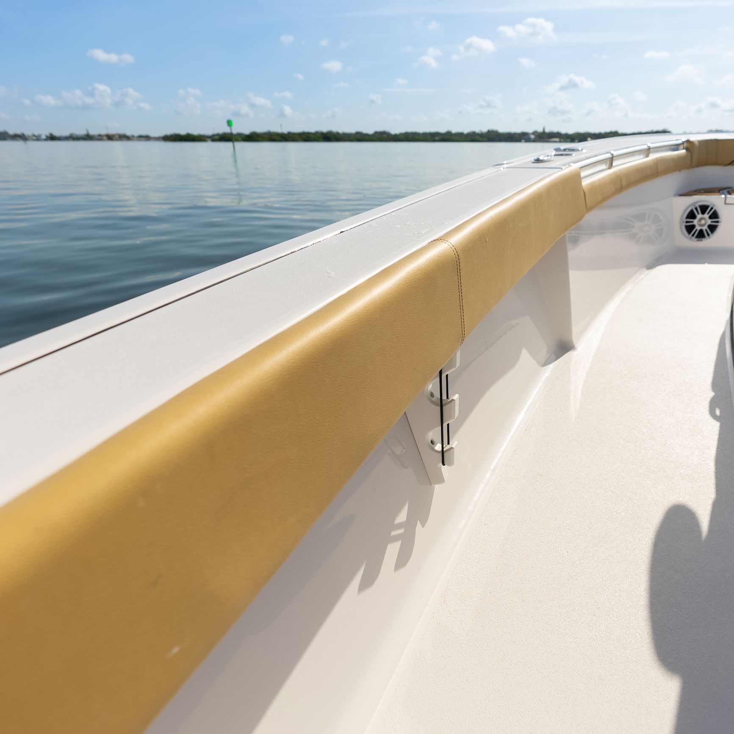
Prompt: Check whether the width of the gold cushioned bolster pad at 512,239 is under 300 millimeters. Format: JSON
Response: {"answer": true}

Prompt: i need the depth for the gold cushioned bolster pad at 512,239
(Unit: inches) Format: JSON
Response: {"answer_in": 68.1}

